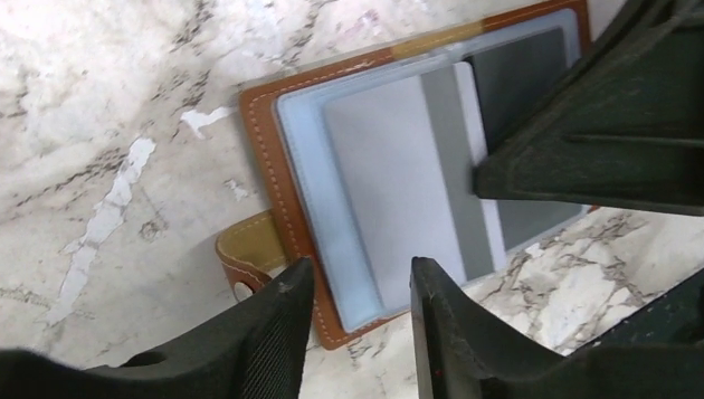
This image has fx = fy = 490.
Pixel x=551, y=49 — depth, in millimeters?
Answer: 197 mm, roughly.
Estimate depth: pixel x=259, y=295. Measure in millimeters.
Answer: Its depth is about 109 mm.
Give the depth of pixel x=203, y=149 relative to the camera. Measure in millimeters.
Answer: 160 mm, roughly.
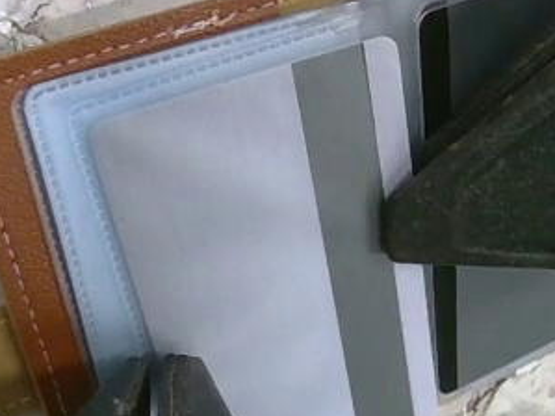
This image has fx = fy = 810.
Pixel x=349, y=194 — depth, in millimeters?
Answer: 153 mm, roughly.
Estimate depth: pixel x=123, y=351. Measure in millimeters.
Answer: Its depth is about 144 mm.
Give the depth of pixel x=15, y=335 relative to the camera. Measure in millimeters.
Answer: 137 mm, roughly.
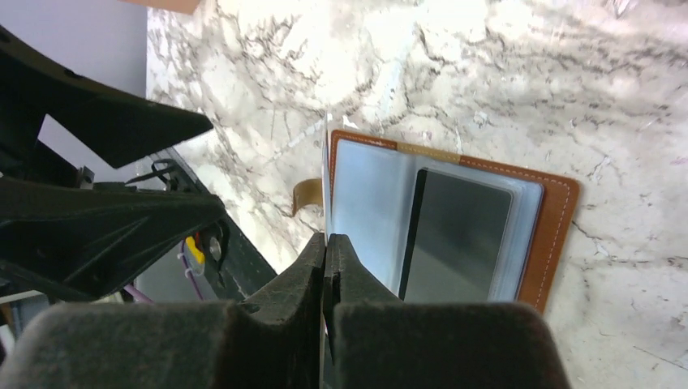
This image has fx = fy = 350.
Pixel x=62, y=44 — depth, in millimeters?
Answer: 520 mm, roughly.
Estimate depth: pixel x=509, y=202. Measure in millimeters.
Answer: Its depth is about 169 mm.
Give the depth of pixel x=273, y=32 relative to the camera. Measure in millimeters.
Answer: 304 mm, roughly.
